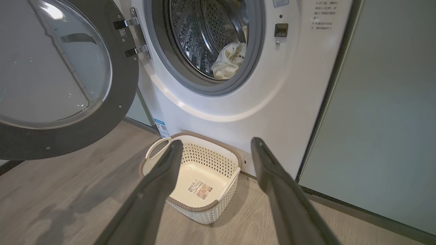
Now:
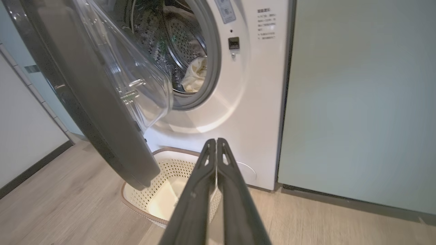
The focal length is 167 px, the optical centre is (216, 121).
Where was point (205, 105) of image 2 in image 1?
[235, 95]
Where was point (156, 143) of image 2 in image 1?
[176, 125]
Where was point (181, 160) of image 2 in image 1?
[200, 146]
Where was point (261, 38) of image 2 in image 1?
[314, 28]
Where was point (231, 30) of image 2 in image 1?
[280, 16]
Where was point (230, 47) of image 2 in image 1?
[276, 34]
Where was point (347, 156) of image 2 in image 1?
[383, 169]
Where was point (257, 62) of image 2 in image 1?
[304, 54]
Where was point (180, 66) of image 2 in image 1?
[210, 50]
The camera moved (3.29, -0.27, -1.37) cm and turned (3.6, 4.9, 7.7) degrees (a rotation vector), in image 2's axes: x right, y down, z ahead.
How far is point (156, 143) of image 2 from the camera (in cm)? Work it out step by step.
Same point in image 1: (176, 125)
Lens distortion: small
Corrected for the turn = (176, 125) rotated by (-3.6, -4.9, -7.7) degrees = (162, 142)
Disparity in x = 162 - 156 = 6 px, too small to triangulate
Depth by eye: about 64.7 cm
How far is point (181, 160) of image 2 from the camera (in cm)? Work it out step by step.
Same point in image 1: (200, 146)
Lens distortion: small
Corrected for the turn = (200, 146) rotated by (-3.6, -4.9, -7.7) degrees = (190, 160)
Disparity in x = 190 - 181 = 9 px, too small to triangulate
Depth by eye: about 61.2 cm
